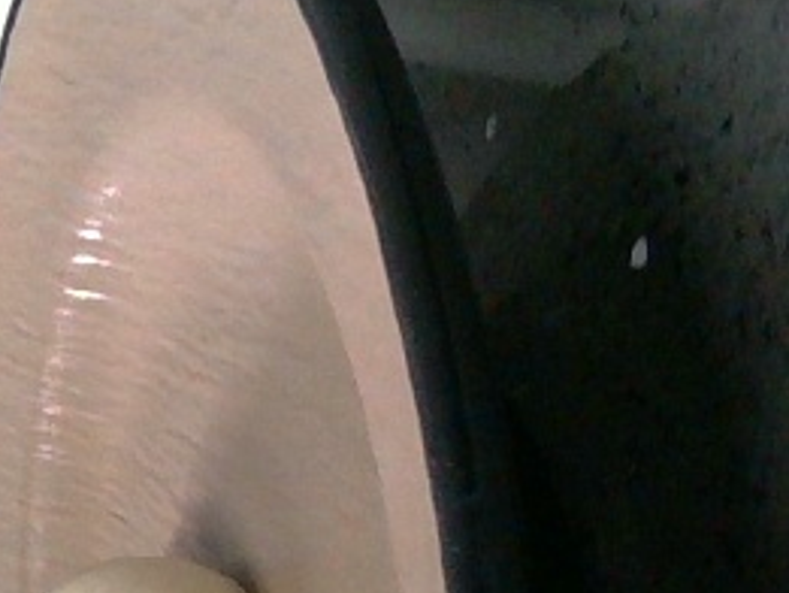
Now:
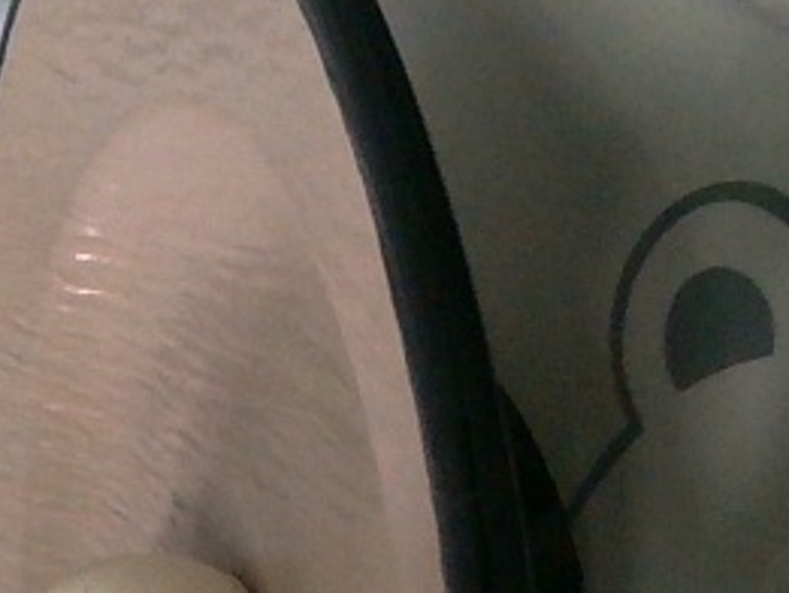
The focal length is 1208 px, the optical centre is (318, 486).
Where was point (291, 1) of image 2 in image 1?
on the gripper
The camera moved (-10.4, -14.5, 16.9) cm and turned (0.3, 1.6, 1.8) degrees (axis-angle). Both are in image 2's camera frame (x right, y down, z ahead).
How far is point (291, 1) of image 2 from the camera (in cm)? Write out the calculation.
Same point in image 1: it moves with the camera, so can't triangulate
Depth ≈ 9.0 cm
